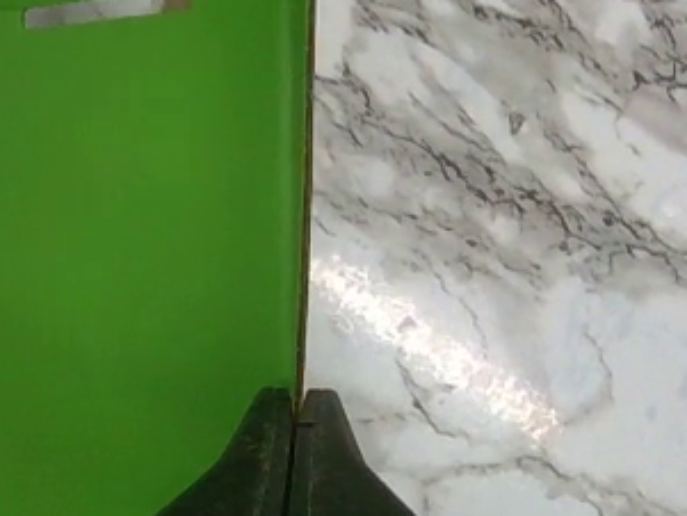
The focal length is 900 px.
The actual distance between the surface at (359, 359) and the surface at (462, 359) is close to 3.1 cm.
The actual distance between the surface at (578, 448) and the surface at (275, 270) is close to 15.7 cm.
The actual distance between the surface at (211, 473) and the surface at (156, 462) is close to 5.4 cm.
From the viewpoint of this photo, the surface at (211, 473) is 10.4 cm away.
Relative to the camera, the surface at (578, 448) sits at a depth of 27.1 cm.
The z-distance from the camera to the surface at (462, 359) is 26.2 cm.
